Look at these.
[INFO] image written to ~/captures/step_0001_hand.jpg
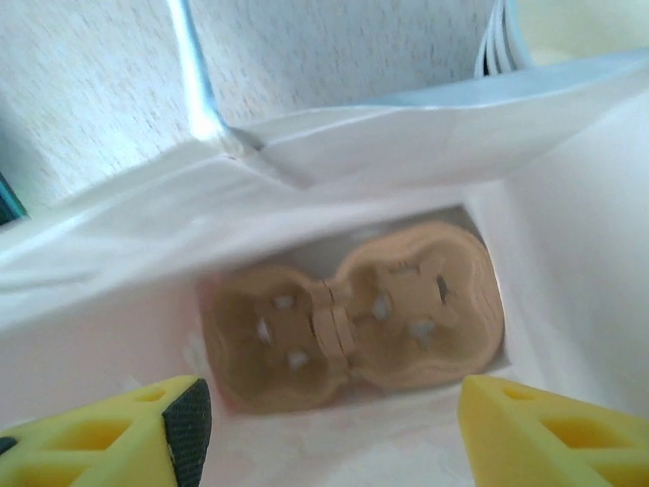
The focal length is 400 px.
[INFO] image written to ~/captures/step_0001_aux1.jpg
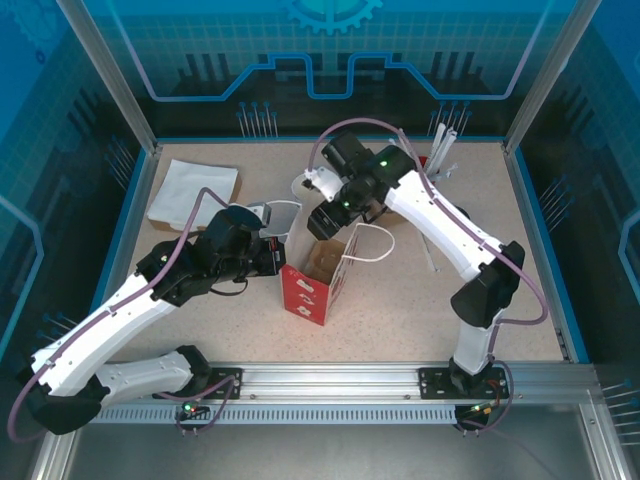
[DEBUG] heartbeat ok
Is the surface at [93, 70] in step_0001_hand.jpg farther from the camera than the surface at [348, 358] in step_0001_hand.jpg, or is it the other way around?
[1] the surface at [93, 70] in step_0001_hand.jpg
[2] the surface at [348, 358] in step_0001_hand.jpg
1
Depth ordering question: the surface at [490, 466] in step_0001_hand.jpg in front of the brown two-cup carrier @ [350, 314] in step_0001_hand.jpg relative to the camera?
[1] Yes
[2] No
1
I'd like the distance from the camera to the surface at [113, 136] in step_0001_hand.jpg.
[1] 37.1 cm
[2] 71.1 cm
1
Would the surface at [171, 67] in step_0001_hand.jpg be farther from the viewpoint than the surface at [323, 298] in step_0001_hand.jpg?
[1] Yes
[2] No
1
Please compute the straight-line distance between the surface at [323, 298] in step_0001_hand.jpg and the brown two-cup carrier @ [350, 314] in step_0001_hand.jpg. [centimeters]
2.2 cm
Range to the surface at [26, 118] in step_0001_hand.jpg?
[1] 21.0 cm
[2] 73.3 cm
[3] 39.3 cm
3
